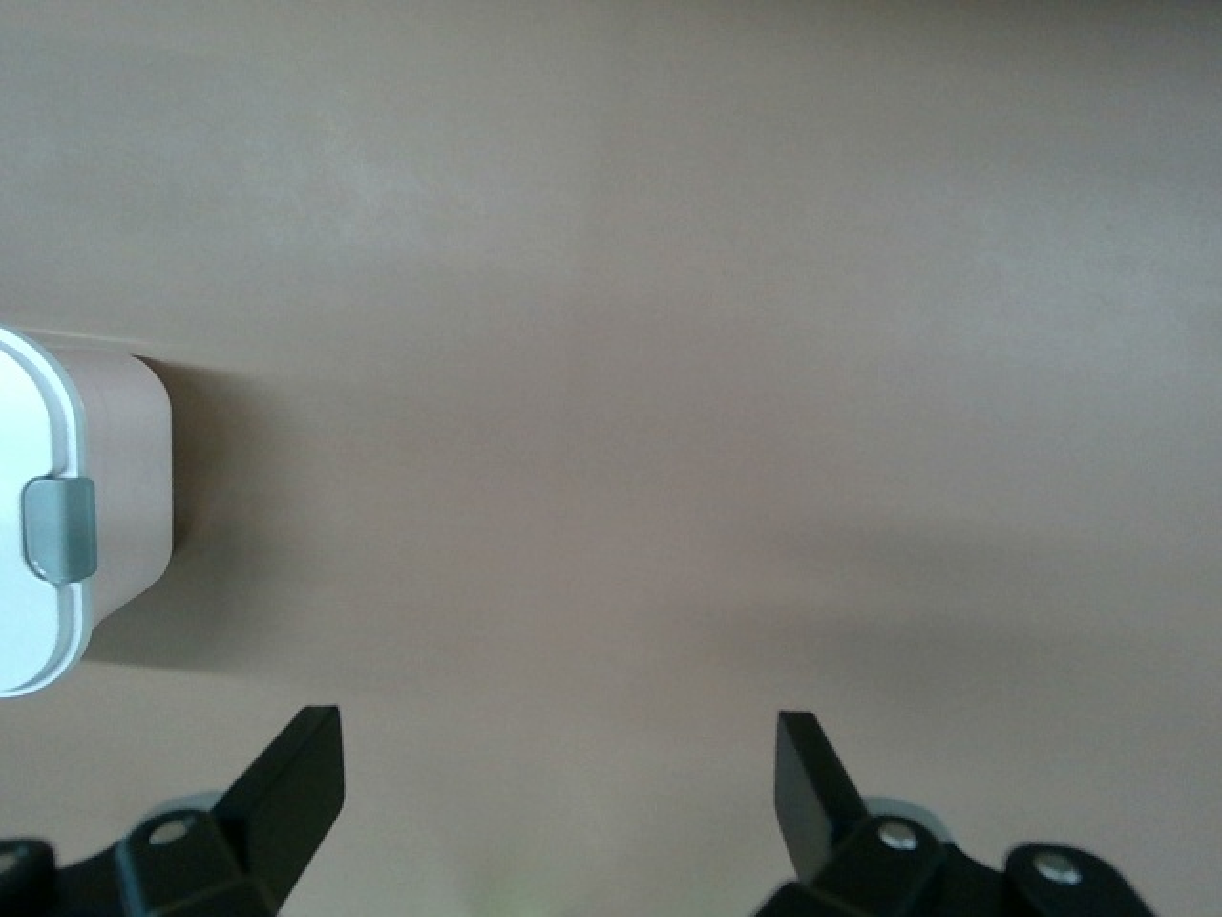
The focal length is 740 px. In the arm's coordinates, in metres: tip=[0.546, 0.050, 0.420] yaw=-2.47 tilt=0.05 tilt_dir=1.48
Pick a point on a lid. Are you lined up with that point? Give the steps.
Lid: at (48, 526)
Where the gripper would land: (615, 455)
Gap right in the picture ~ -0.330 m
Gap up in the picture ~ -0.017 m
Picture right, in the arm's axes = (cos(yaw), sin(yaw)) = (cos(-2.47), sin(-2.47)) = (-0.783, -0.622)
Picture up, in the arm's axes = (-sin(yaw), cos(yaw)) = (0.622, -0.783)
Move = gap right * picture right + gap up * picture up = -0.330 * (-0.783, -0.622) + (-0.017) * (0.622, -0.783) = (0.248, 0.219) m
Target = tip + move = (0.546, 0.050) + (0.248, 0.219) = (0.794, 0.269) m
Length of the move = sqrt(0.248**2 + 0.219**2) = 0.331 m
Lined up (within 0.02 m)? 0.331 >= 0.02, so no
